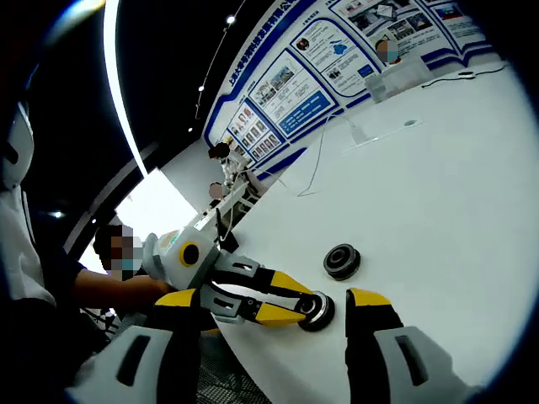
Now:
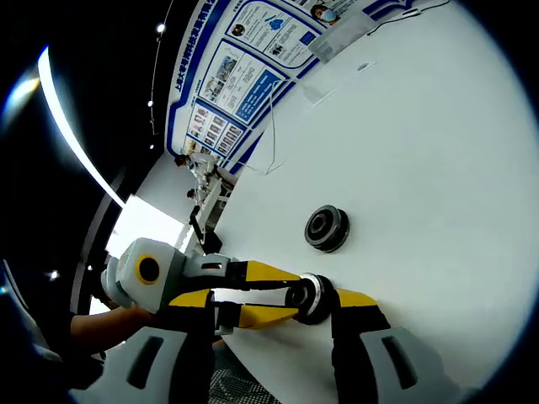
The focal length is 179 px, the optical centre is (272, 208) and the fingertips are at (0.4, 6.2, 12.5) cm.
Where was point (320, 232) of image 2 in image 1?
[336, 263]
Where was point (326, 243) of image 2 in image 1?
[339, 273]
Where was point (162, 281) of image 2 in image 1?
[197, 267]
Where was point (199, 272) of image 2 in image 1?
[228, 268]
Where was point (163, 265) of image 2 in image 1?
[202, 254]
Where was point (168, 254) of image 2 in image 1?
[208, 246]
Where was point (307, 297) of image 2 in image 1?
[314, 309]
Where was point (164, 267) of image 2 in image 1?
[202, 256]
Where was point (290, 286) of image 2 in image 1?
[301, 298]
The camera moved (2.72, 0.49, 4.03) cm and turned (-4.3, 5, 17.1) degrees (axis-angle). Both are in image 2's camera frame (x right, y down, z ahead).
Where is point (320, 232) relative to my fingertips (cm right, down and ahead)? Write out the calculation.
Same point in image 1: (336, 263)
Lens distortion: too large to triangulate
Depth by eye ≈ 15.0 cm
Right of the camera = (x − centre x) × depth ÷ focal length = (320 − 272) × 15.0 ÷ 179 = 4.0 cm
Down from the camera = (y − centre y) × depth ÷ focal length = (232 − 208) × 15.0 ÷ 179 = 2.0 cm
Offset = (right, down, depth) − fingertips = (4.0, 2.0, 15.0) − (0.4, 6.2, 12.5) = (3.6, -4.2, 2.5) cm
Between the fingers? no
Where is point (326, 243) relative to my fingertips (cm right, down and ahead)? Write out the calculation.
Same point in image 1: (339, 273)
Lens distortion: small
Without the rotation = (339, 273) rotated by (4.3, -5, -17.1) degrees = (334, 238)
Shift in x = 334 − 326 = 8 px, too small to triangulate
Depth by eye ≈ 14.5 cm
Right of the camera ≈ 4.5 cm
Down from the camera ≈ 3.0 cm
Offset = (right, down, depth) − fingertips = (4.5, 3.0, 14.5) − (0.4, 6.2, 12.5) = (4.1, -3.2, 2.0) cm
Between the fingers? no
